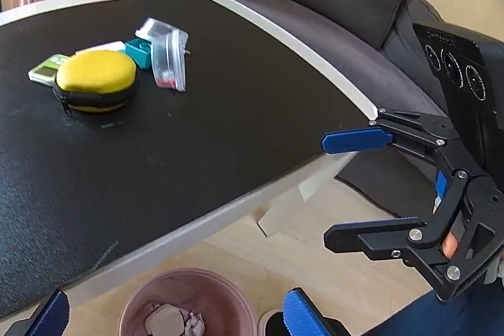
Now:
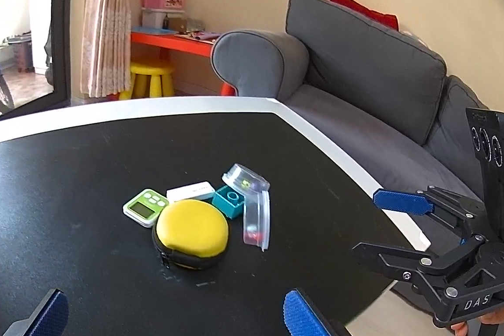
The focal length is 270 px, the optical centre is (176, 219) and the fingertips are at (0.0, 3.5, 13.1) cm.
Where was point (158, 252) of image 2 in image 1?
[59, 100]
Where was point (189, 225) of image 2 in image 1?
[90, 66]
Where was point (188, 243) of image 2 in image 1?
[88, 81]
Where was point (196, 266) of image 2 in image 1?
[100, 106]
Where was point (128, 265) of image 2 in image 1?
[28, 121]
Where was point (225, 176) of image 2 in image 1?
[138, 30]
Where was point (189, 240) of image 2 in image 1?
[89, 78]
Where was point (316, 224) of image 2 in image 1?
[246, 77]
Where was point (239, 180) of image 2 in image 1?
[153, 31]
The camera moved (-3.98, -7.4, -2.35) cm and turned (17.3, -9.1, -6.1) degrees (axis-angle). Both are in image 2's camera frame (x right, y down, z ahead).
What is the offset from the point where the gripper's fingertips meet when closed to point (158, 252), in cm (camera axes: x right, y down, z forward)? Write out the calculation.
Match in image 1: (59, 100)
Lens distortion: too large to triangulate
Depth by eye ≈ 24.9 cm
Right of the camera = (x − centre x) × depth ÷ focal length = (158 − 176) × 24.9 ÷ 270 = -1.7 cm
Down from the camera = (y − centre y) × depth ÷ focal length = (252 − 219) × 24.9 ÷ 270 = 3.0 cm
Offset = (right, down, depth) − fingertips = (-1.7, 3.0, 24.9) − (0.0, 3.5, 13.1) = (-1.7, -0.5, 11.8) cm
Between the fingers? no
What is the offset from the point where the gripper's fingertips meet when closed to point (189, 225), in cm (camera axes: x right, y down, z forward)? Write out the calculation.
Match in image 1: (90, 66)
Lens distortion: too large to triangulate
Depth by eye ≈ 25.5 cm
Right of the camera = (x − centre x) × depth ÷ focal length = (189 − 176) × 25.5 ÷ 270 = 1.2 cm
Down from the camera = (y − centre y) × depth ÷ focal length = (225 − 219) × 25.5 ÷ 270 = 0.6 cm
Offset = (right, down, depth) − fingertips = (1.2, 0.6, 25.5) − (0.0, 3.5, 13.1) = (1.2, -2.9, 12.4) cm
Between the fingers? no
